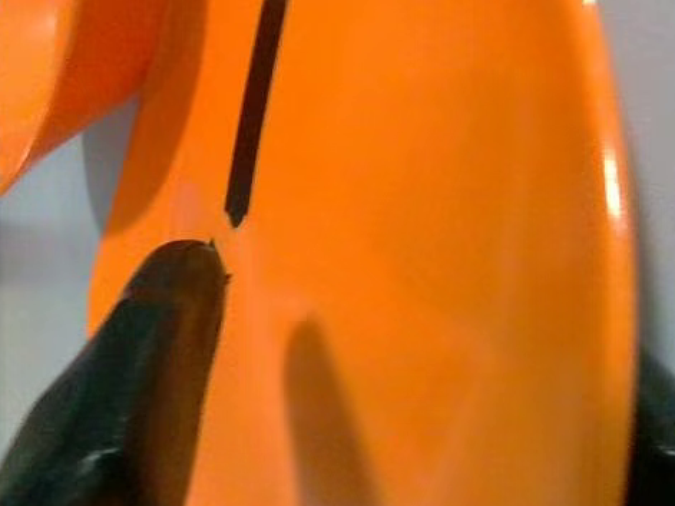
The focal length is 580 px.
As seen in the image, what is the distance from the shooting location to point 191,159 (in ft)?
0.604

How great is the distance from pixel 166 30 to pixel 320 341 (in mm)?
140

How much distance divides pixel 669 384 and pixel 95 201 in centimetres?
26.8

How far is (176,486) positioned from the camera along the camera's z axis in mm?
73

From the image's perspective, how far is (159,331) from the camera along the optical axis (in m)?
0.071

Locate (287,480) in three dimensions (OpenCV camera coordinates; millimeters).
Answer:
(-10, 46, 120)

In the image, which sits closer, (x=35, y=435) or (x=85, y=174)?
(x=35, y=435)

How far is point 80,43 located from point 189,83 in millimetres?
37

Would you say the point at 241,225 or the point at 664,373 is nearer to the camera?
the point at 664,373

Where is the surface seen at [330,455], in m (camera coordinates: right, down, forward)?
(-0.001, 0.038, 0.111)

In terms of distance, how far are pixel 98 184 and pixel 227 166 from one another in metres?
0.150

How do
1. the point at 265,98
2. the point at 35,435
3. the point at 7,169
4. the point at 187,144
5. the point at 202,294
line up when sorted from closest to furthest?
the point at 35,435 < the point at 202,294 < the point at 265,98 < the point at 187,144 < the point at 7,169

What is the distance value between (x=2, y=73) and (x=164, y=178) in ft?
0.531

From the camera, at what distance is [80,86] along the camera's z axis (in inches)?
7.61

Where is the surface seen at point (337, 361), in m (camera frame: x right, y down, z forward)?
(0.000, 0.021, 0.112)

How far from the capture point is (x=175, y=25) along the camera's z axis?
0.194 meters

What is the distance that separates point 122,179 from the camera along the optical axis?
0.764ft

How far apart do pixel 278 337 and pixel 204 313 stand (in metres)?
0.046

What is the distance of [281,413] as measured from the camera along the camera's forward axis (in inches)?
4.89

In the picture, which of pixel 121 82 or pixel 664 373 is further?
pixel 121 82

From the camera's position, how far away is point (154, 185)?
210 mm

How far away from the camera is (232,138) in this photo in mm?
160

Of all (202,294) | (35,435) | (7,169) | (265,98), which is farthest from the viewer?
(7,169)
